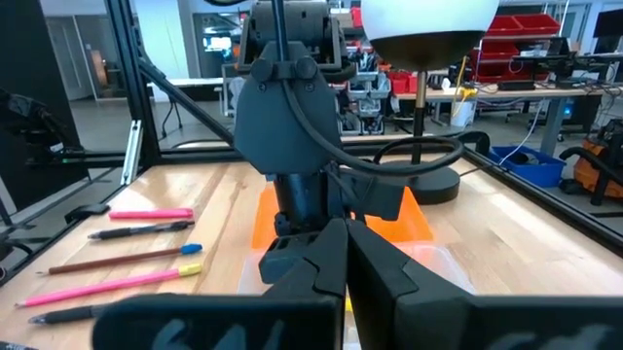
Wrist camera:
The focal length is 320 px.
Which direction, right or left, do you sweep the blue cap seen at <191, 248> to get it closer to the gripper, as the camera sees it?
right
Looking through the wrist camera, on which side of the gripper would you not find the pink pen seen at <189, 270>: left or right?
right
